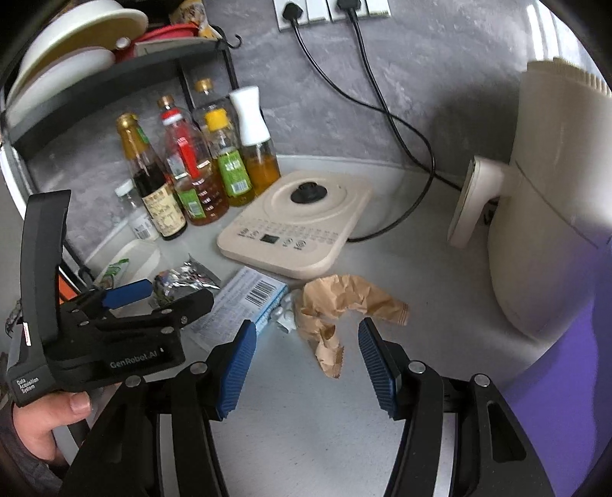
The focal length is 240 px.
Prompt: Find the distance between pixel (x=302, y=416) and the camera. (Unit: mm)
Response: around 167 mm

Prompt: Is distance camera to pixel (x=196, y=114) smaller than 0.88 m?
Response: yep

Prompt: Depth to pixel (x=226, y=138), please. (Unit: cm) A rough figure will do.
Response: around 34 cm

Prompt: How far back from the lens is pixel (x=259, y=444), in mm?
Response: around 152 mm

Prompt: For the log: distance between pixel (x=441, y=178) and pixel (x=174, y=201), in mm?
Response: around 454 mm

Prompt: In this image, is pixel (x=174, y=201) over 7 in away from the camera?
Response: yep

